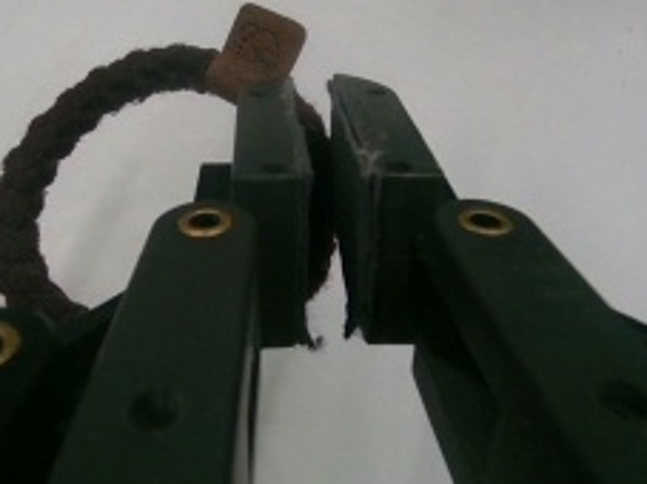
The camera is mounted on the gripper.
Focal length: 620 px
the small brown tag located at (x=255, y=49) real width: 0.012 metres.
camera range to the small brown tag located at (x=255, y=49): 0.109 metres.
